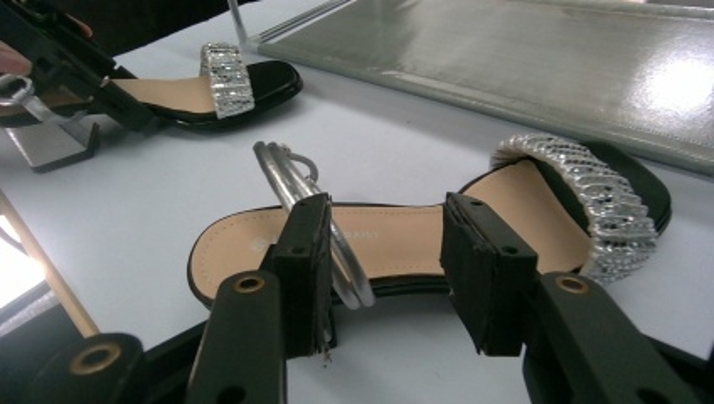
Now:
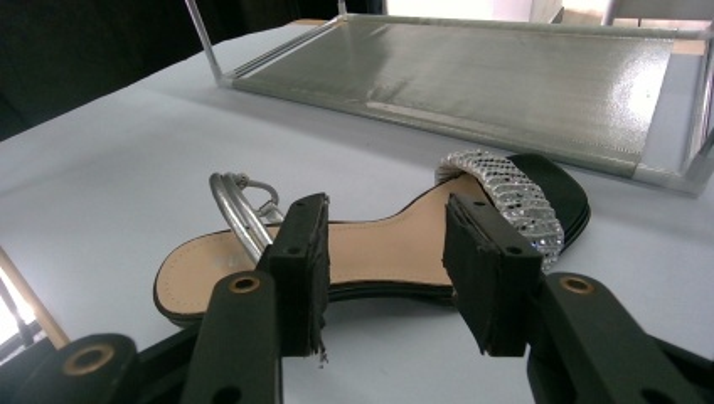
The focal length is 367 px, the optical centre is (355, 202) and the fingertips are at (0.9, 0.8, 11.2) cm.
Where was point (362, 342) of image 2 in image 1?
[408, 338]
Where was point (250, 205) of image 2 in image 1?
[302, 177]
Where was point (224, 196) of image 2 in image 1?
[274, 168]
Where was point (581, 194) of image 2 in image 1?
[664, 191]
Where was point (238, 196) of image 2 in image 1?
[290, 168]
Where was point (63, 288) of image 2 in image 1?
[81, 258]
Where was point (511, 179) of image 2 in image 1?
[594, 169]
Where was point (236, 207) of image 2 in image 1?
[287, 181]
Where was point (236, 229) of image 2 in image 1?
[287, 205]
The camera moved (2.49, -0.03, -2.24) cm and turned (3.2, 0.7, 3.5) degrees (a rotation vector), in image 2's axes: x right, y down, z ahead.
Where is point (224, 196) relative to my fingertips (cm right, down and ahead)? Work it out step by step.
Same point in image 1: (274, 168)
Lens distortion: small
Without the rotation = (274, 168) rotated by (-3.2, -0.7, -3.5) degrees = (268, 194)
Disparity in x = 268 − 224 = 44 px
Pixels from centre = 268 − 355 = -87 px
Depth = (focal length × move right − pixels from centre × move ahead) ÷ disparity = (367 × 2.49 − (-87) × (-2.24)) ÷ 44 = (913.83 − 194.88) ÷ 44 = 718.95 ÷ 44 = 16.3 cm
Right of the camera = (x − centre x) × depth ÷ focal length = (224 − 355) × 16.3 ÷ 367 = -5.8 cm
Down from the camera = (y − centre y) × depth ÷ focal length = (196 − 202) × 16.3 ÷ 367 = -0.3 cm
Offset = (right, down, depth) − fingertips = (-5.8, -0.3, 16.3) − (0.9, 0.8, 11.2) = (-6.7, -1.1, 5.1) cm
Between the fingers? no
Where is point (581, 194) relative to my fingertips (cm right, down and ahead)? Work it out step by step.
Same point in image 1: (664, 191)
Lens distortion: small
Without the rotation = (664, 191) rotated by (-3.2, -0.7, -3.5) degrees = (655, 193)
Disparity in x = 655 − 581 = 74 px
Pixels from centre = 655 − 355 = 300 px
Depth = (focal length × move right − pixels from centre × move ahead) ÷ disparity = (367 × 2.49 − 300 × (-2.24)) ÷ 74 = (913.83 − (-672)) ÷ 74 = 1585.83 ÷ 74 = 21.4 cm
Right of the camera ≈ 13.3 cm
Down from the camera ≈ -0.5 cm
Offset = (right, down, depth) − fingertips = (13.3, -0.5, 21.4) − (0.9, 0.8, 11.2) = (12.4, -1.3, 10.2) cm
Between the fingers? no
